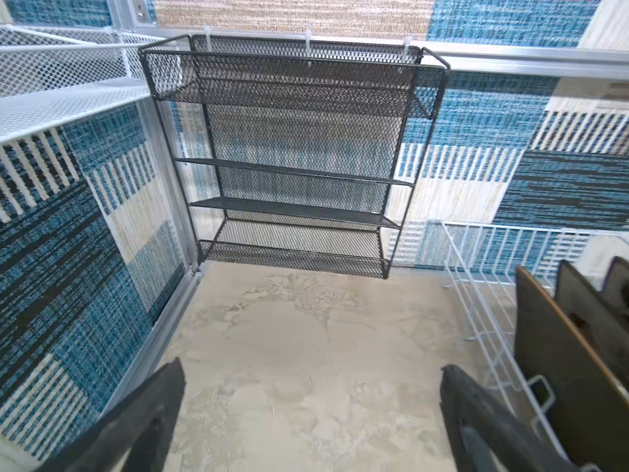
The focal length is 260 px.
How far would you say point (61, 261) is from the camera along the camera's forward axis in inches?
12.31

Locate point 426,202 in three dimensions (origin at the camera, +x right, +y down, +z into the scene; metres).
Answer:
(0.222, -0.063, 0.530)

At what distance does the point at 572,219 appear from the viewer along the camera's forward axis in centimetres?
53.2

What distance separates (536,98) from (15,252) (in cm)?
71.1

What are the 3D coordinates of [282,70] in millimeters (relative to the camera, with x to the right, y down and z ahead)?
(-45, -217, 364)

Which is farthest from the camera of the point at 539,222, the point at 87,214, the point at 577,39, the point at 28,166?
the point at 539,222

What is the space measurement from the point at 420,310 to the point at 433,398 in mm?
150

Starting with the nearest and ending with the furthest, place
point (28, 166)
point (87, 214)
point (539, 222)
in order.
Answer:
point (28, 166) → point (87, 214) → point (539, 222)

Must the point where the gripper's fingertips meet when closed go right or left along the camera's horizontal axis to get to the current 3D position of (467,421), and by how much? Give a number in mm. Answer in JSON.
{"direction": "right", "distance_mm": 51}

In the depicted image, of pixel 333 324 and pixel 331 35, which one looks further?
pixel 333 324

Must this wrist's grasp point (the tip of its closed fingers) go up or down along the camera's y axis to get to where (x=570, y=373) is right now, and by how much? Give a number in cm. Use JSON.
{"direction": "down", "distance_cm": 6.9}

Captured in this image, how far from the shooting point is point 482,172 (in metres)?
0.49

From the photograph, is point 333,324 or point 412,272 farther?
point 412,272

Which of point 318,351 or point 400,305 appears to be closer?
point 318,351

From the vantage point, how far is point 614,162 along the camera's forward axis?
46.9 centimetres

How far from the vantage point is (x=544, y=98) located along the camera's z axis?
0.42 meters

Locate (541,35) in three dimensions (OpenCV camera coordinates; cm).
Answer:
(32.2, -26.5, 37.0)

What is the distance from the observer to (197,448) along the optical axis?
1.059ft

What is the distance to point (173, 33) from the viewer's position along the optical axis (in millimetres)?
352

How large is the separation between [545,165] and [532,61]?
202 mm

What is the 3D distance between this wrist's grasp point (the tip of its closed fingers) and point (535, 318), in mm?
306

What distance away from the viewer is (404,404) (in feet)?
1.21

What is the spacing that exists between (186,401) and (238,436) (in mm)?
87

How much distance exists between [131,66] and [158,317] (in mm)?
404

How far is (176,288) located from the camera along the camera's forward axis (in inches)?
21.69

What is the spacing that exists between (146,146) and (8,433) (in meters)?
0.38

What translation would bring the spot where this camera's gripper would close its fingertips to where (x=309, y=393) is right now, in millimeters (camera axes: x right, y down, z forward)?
(-5, 157, 279)
